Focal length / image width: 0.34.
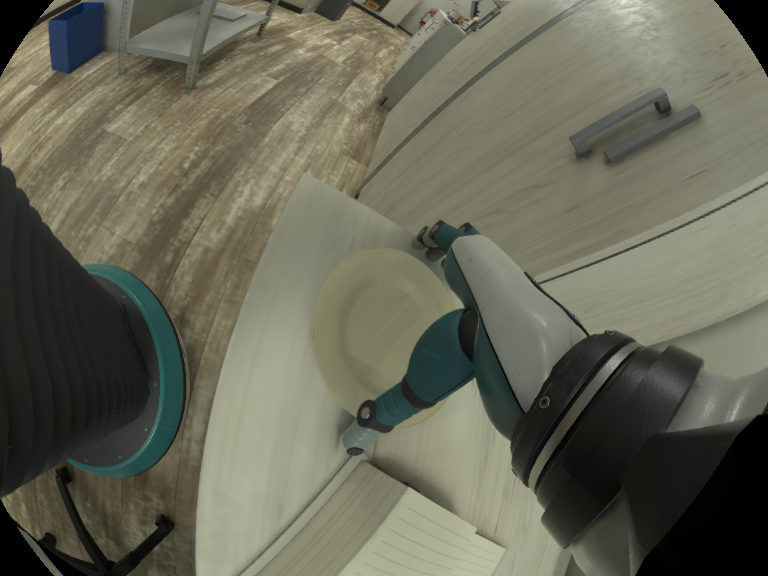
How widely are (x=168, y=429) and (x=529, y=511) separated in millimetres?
729

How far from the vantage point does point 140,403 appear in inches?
13.56

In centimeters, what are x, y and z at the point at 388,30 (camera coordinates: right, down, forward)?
(7.4, -422.8, 286.7)

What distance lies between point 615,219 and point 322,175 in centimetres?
120.4

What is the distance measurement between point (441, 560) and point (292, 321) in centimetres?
20.0

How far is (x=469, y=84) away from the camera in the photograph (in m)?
0.679

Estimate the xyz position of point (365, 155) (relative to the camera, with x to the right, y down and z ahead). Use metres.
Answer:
(-0.107, -0.770, 1.401)

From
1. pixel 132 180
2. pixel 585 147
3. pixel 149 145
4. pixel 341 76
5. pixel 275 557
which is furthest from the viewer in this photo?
pixel 341 76

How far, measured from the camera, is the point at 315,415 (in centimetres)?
14.4

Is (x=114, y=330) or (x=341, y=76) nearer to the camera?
(x=114, y=330)

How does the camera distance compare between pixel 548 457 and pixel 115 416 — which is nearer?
pixel 548 457

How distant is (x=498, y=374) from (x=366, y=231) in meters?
0.166

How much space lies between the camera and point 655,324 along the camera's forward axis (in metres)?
0.336

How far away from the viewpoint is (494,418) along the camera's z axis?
0.245 ft

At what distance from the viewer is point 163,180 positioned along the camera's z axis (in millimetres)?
708

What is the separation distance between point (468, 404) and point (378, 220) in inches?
7.39

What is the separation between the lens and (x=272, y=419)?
12.9cm

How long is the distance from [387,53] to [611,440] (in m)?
3.661

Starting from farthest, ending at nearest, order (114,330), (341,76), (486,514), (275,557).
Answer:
(341,76) > (114,330) > (486,514) > (275,557)

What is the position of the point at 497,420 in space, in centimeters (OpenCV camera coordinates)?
(3.7, 4.3, 7.3)

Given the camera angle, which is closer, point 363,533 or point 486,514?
point 363,533

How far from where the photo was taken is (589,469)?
0.108ft

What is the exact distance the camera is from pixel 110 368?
22.6 centimetres
